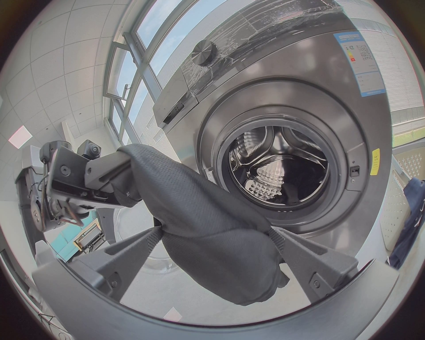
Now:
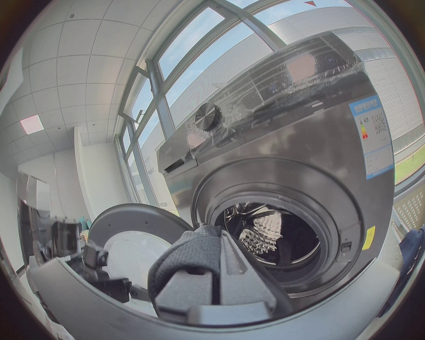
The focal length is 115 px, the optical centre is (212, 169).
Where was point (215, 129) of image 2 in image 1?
[213, 62]
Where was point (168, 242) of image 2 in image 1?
hidden
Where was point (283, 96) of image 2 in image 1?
[274, 25]
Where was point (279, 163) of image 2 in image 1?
[279, 83]
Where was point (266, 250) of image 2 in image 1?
[272, 196]
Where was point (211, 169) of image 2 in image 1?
[213, 102]
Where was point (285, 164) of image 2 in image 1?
[284, 83]
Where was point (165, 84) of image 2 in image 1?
[148, 52]
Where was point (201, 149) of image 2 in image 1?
[201, 85]
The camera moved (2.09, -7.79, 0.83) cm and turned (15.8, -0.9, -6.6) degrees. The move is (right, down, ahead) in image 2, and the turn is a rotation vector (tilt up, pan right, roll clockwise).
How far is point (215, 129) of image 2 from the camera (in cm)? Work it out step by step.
Same point in image 1: (213, 62)
Lens distortion: too large to triangulate
Depth by eye ~ 21.7 cm
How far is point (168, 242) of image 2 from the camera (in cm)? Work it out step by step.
Same point in image 1: hidden, so can't triangulate
Depth by eye ~ 30.5 cm
